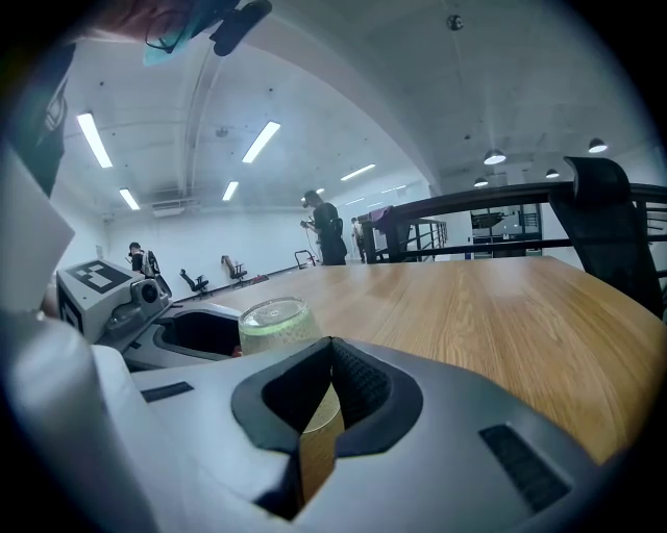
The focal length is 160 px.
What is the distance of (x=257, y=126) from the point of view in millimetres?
2387

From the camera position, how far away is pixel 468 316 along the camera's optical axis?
19.4 centimetres

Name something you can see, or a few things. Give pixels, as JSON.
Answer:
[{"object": "cup", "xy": [274, 322]}, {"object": "dark chair", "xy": [616, 228]}]

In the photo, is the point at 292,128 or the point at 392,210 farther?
the point at 292,128

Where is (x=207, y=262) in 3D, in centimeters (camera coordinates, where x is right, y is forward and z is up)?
(-431.8, 449.0, -1.0)

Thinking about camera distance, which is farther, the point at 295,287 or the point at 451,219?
the point at 451,219

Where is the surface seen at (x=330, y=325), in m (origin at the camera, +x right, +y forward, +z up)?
(-0.007, 0.272, -0.114)

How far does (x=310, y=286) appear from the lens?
564mm

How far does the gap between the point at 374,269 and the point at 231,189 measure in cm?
476.8

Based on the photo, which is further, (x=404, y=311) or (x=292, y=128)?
(x=292, y=128)

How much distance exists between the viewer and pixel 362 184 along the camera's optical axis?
5169mm

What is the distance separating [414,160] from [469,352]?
10.569ft

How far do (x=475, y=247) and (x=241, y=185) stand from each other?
5947 millimetres

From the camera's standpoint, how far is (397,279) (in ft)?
1.49

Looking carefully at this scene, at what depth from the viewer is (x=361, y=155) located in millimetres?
4328

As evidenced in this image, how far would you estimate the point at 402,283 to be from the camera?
407 mm

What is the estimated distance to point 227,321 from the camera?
0.14 meters

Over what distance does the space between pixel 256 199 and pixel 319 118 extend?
148.71 inches
